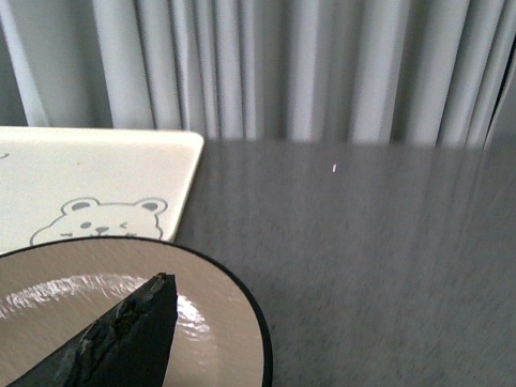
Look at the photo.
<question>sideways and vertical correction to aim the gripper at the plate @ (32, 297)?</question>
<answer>0.186 metres to the left and 0.126 metres down, roughly.</answer>
